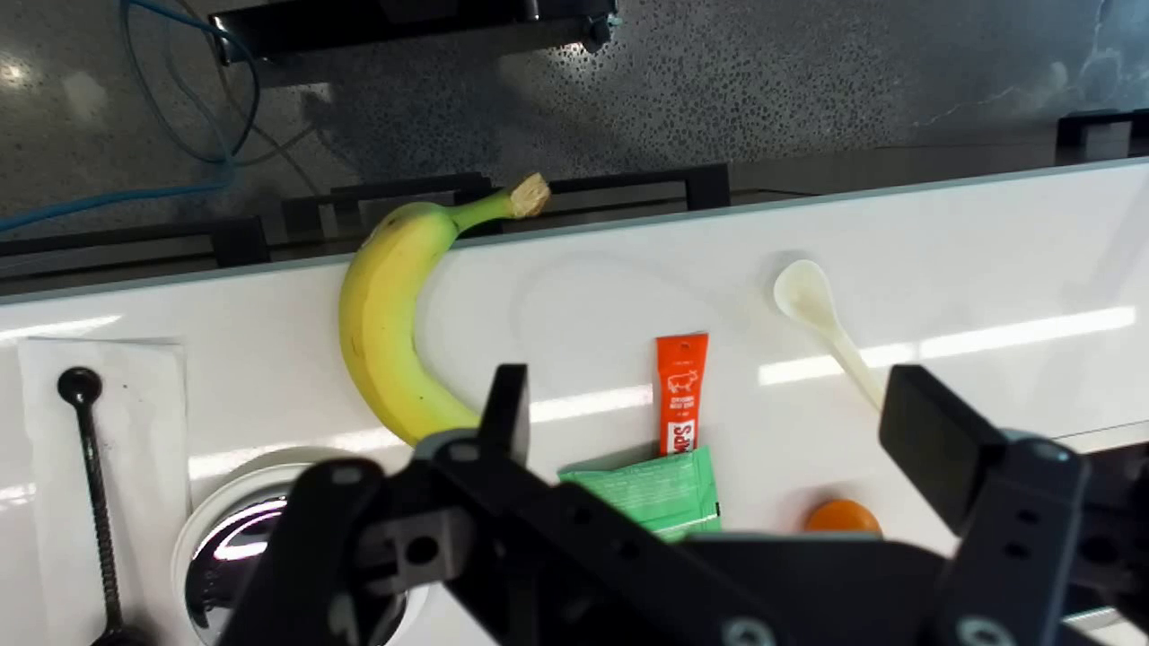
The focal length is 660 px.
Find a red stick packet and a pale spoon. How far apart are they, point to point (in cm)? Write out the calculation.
Red stick packet: at (679, 386), depth ≈ 42.9 cm
Pale spoon: at (807, 295), depth ≈ 43.3 cm
Gap in the image plane ≈ 10.3 cm
Depth gap = 43.3 - 42.9 = 0.4 cm
Total distance = √(gap in the image plane² + depth gap²) = √(10.3² + 0.4²) = 10.3 cm
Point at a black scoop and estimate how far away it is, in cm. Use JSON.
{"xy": [98, 498], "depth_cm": 37.8}
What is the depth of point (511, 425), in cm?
12.9
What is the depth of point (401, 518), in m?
0.11
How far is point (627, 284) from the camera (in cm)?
41.7
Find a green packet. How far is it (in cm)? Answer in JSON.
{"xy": [661, 489], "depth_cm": 42.7}
